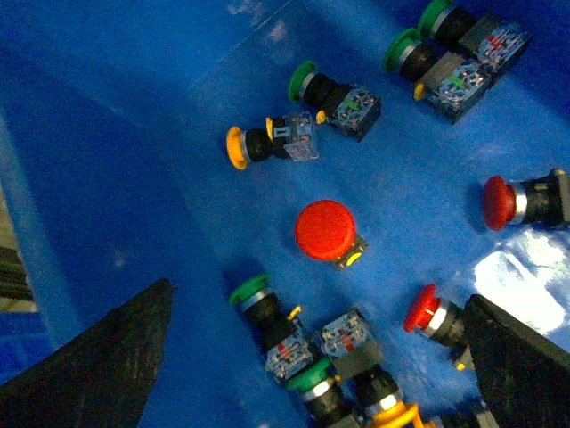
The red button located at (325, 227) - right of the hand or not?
yes
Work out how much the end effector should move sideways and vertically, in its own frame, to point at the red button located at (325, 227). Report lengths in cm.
right 1.5 centimeters; down 4.1 centimeters
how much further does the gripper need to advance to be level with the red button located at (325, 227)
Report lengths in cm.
10.3 centimeters
